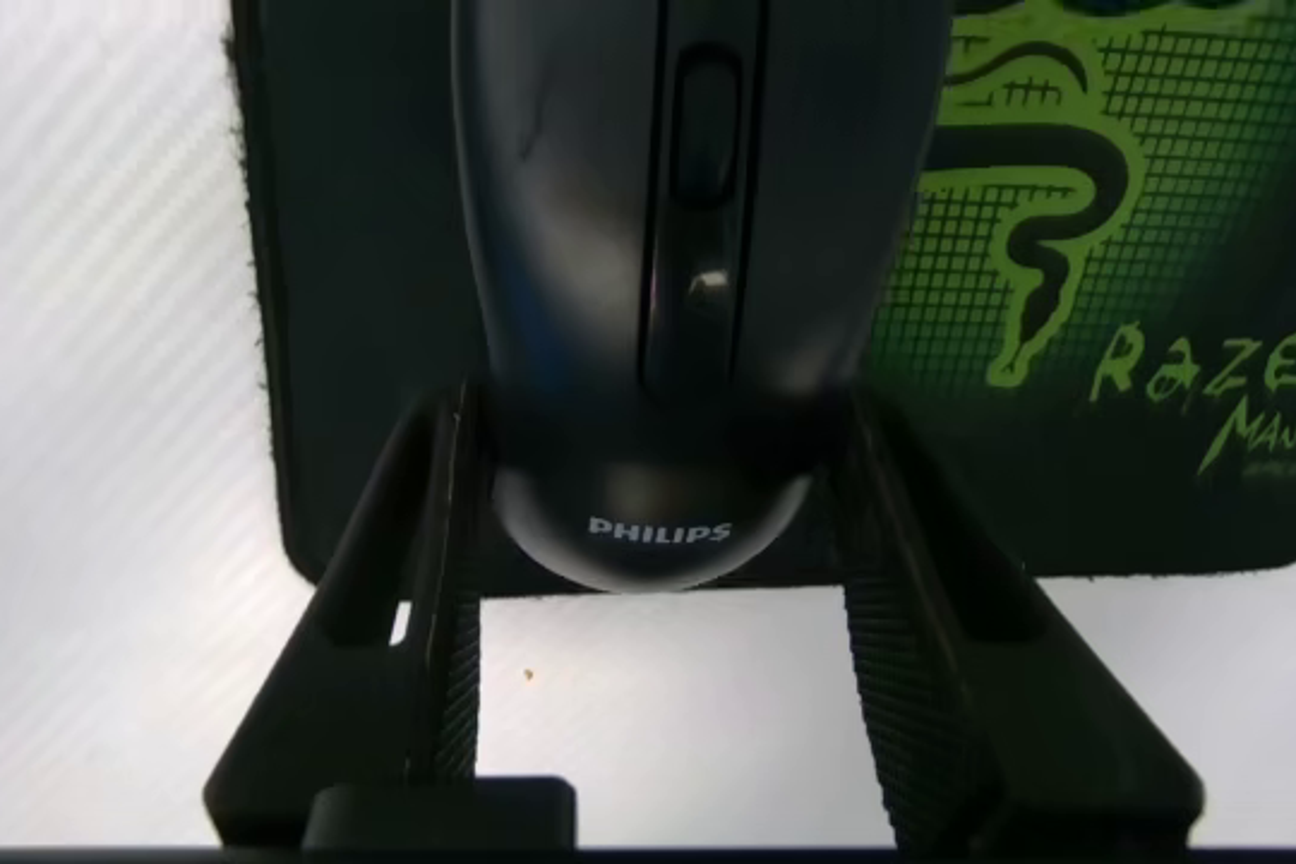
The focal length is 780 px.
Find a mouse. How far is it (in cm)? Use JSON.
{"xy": [690, 133], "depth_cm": 8.5}
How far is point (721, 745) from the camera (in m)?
0.214
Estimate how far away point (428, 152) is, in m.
0.140
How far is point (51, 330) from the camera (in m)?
0.144
